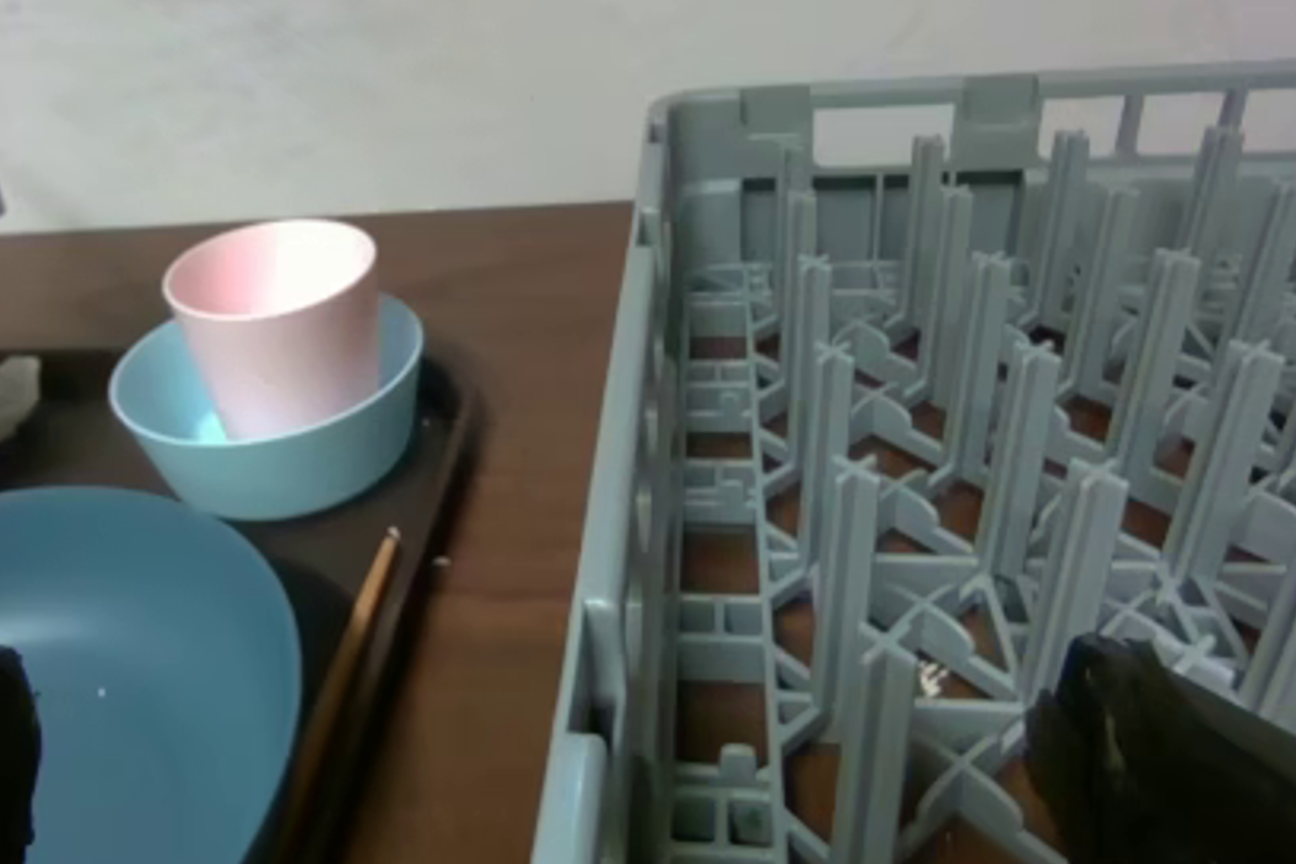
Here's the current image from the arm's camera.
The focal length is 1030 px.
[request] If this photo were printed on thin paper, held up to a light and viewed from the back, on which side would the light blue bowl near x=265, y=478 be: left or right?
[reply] Right
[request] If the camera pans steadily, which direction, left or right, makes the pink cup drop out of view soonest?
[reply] Right
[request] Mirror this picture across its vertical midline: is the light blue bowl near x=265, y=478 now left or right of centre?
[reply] Right
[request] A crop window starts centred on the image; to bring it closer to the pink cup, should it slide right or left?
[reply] Left
